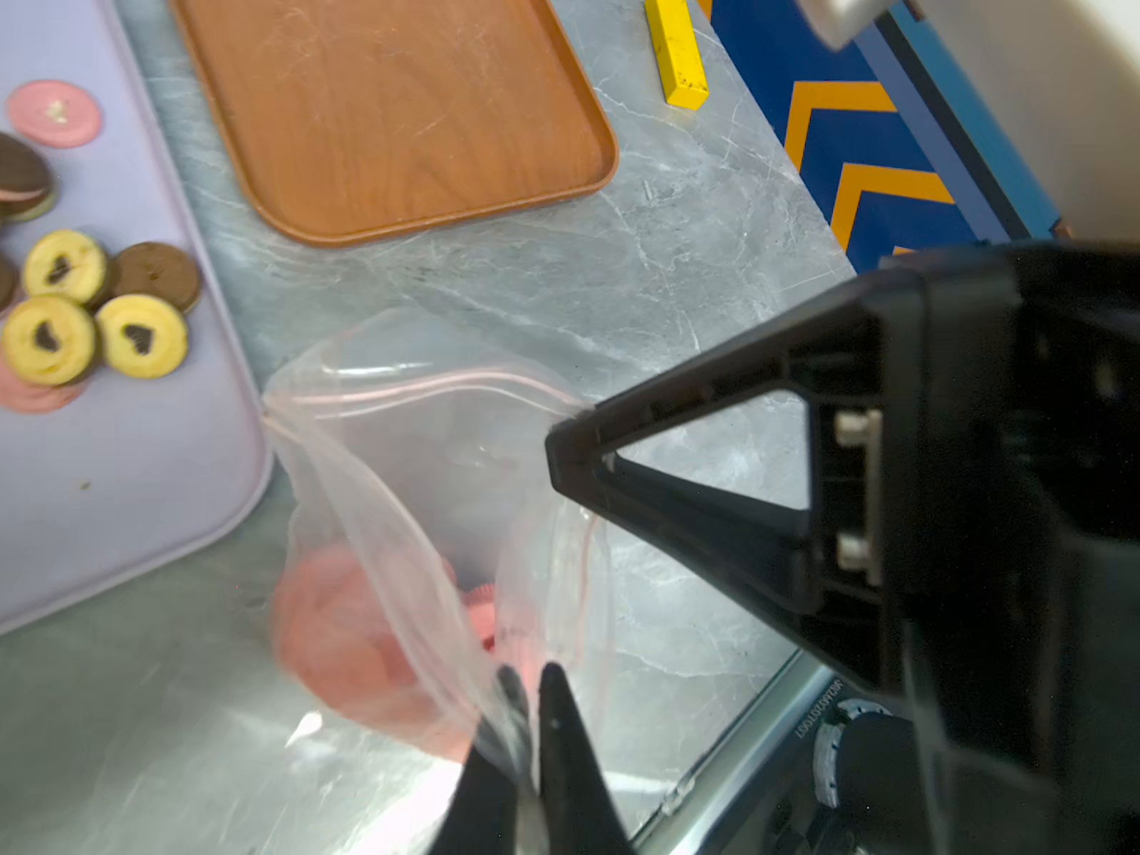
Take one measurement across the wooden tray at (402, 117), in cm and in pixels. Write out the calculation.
Actual size ≈ 22.3 cm
Edge pixels: (216, 122), (608, 122)
Apparent size = 608 − 216 = 392 px
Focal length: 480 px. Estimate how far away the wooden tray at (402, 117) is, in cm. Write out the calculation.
Depth = focal length × actual size ÷ apparent size = 480 × 22.3 ÷ 392 = 27.3 cm
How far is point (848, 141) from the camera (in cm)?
41.3
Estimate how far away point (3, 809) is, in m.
0.15
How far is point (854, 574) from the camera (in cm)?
8.9
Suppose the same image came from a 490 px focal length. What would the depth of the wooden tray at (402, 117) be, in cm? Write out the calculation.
Depth = focal length × actual size ÷ apparent size = 490 × 22.3 ÷ 392 = 27.9 cm
